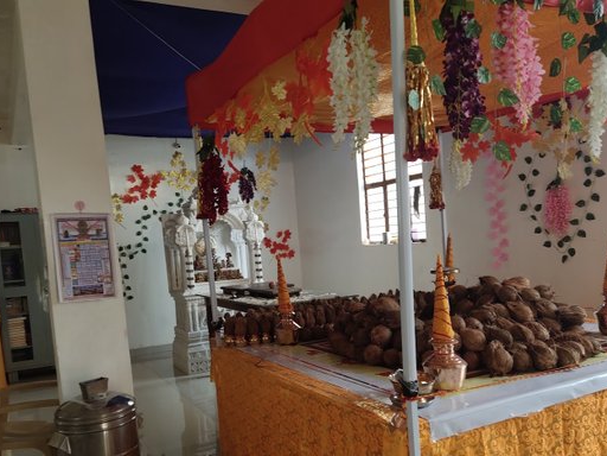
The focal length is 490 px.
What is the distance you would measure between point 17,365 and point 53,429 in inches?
143

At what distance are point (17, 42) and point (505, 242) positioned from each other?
4340mm

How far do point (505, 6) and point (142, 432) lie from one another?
369 cm

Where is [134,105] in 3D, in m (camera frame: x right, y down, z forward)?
(-1.60, -1.16, 4.62)

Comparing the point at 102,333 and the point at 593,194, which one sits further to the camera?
the point at 593,194

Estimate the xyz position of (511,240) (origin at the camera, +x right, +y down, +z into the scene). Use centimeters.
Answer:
(196, 12, 474)

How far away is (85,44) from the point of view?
283 centimetres

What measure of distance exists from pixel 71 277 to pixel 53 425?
2.63ft

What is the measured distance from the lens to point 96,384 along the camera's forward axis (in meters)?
2.58

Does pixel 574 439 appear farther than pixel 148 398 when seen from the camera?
No

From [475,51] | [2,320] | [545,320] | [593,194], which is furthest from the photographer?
[2,320]

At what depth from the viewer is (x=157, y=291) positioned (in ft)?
23.6

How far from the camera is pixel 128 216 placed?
7.02 meters

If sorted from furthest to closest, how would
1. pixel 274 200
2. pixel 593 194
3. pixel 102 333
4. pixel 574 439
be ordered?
pixel 274 200, pixel 593 194, pixel 102 333, pixel 574 439

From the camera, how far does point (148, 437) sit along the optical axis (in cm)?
369

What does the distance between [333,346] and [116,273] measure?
1.38 metres

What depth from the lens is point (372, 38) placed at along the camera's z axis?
2.08 m

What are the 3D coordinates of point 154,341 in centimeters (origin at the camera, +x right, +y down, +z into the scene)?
(-217, 165, 712)

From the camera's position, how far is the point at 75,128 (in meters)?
2.77

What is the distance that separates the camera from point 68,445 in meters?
2.37

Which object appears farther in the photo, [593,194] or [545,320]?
[593,194]

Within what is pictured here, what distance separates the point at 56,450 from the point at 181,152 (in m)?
5.55

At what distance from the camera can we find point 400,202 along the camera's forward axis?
4.86 feet
